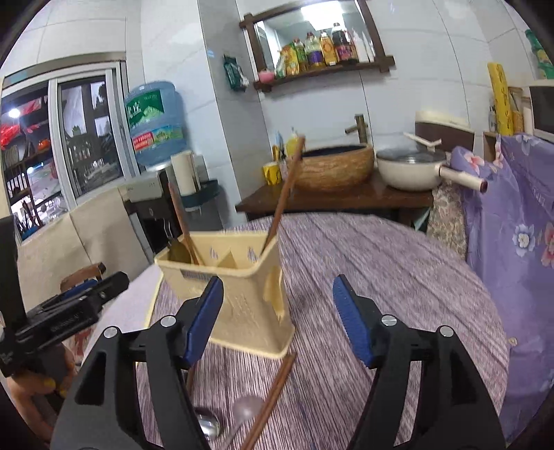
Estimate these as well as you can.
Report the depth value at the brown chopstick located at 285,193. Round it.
8 in
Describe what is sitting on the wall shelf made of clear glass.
The wall shelf is actually brown rather than clear glass, and it holds a row of colorful bottles and containers.
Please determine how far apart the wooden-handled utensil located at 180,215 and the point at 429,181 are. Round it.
27 in
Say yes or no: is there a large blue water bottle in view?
Yes, there is.
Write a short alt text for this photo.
Two black gripper fingers reach toward a patterned surface holding a cream container and several utensils in a tiled room.
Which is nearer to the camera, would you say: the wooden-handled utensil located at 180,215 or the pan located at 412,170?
the wooden-handled utensil
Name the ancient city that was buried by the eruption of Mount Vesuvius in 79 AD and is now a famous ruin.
The city was Pompeii, near modern Naples in Italy.
